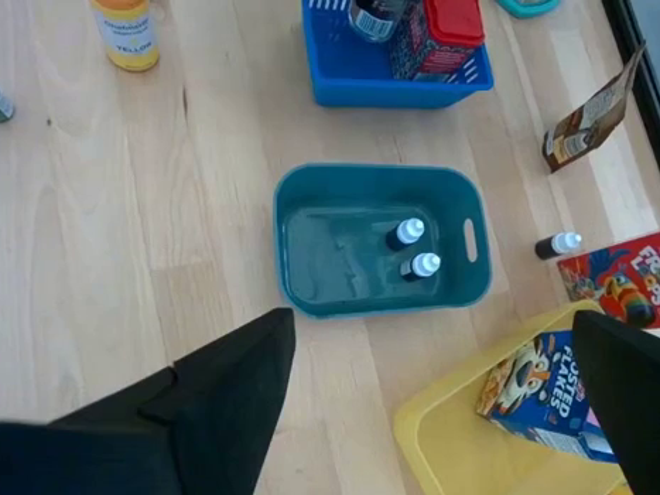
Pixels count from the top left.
Q1. Hit the red carton at pixel [653, 277] sideways toward the nearest side edge of the frame. Which way is that, left or right?
A1. right

Q2. Would the NumPy slice img[:, :img.shape[1] // 2] include the part of the blue cereal carton at pixel [533, 402]?
A2. no

Q3. Is the blue cereal carton at pixel [533, 402] closer to the right or left edge of the photo?
A3. right

